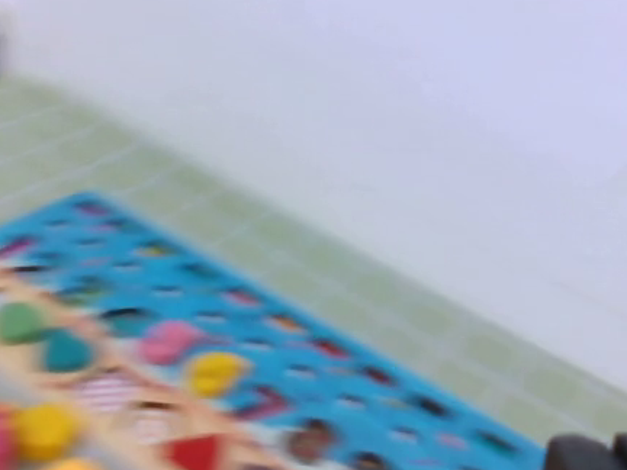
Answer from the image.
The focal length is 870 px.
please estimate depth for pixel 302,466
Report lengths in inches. 19 in
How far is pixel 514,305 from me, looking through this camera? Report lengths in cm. 65 cm
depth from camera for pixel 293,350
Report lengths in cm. 57 cm
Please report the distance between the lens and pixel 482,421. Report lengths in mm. 553 mm
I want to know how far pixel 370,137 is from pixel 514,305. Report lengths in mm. 161 mm
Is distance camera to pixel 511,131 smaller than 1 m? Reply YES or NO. YES
